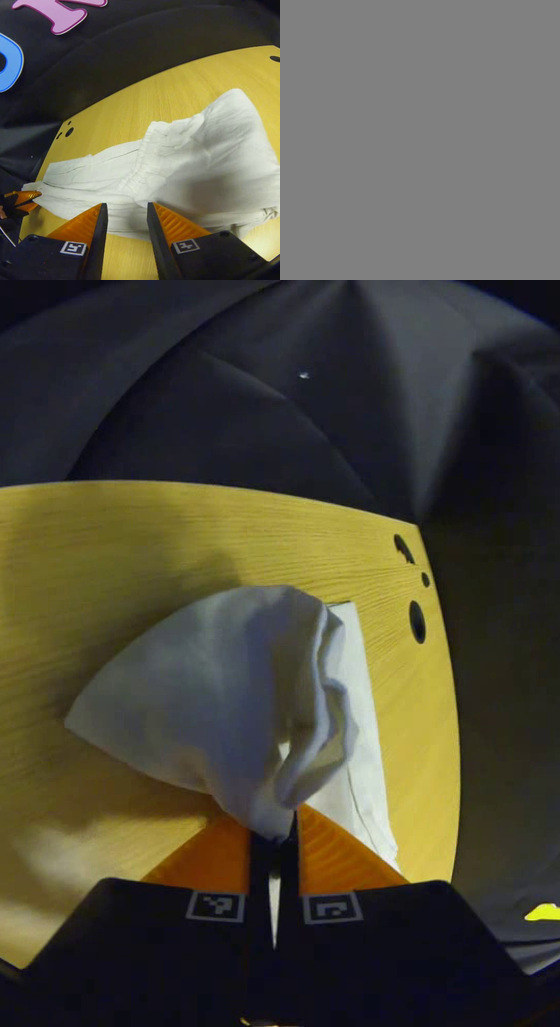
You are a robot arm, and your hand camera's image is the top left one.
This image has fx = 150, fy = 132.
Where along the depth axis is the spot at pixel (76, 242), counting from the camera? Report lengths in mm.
69mm
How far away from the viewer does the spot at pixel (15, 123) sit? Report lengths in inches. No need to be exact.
19in
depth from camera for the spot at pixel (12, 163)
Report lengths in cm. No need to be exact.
62cm
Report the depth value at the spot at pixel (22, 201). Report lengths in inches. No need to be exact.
10in
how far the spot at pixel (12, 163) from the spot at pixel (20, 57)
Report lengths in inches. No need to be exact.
28in
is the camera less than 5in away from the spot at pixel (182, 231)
yes
